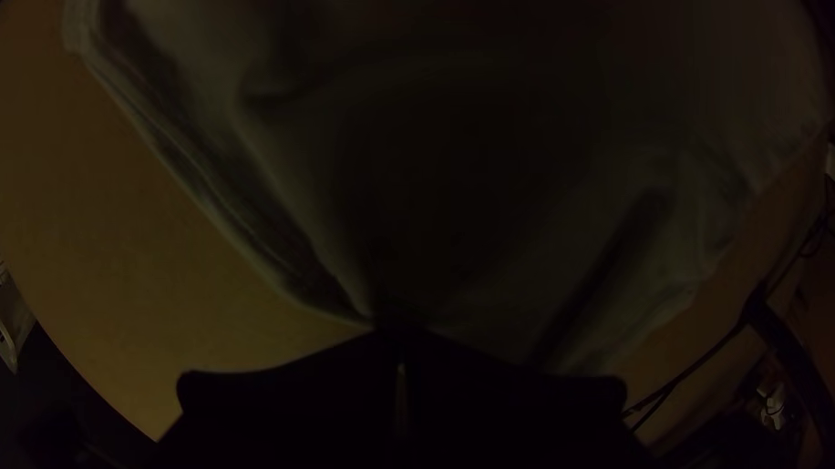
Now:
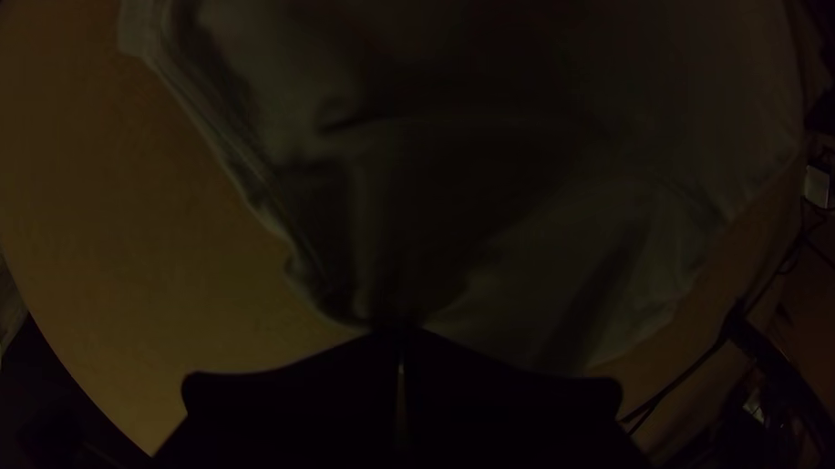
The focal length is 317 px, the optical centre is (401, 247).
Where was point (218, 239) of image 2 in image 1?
[169, 227]
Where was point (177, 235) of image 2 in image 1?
[134, 226]
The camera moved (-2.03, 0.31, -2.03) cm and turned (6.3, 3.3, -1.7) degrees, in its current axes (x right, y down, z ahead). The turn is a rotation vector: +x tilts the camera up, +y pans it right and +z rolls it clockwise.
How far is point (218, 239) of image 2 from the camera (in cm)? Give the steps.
Same point in image 1: (169, 227)
Lens distortion: too large to triangulate
Depth: about 11.2 cm
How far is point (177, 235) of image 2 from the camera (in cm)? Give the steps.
Same point in image 1: (134, 226)
Lens distortion: too large to triangulate
Depth: about 11.0 cm
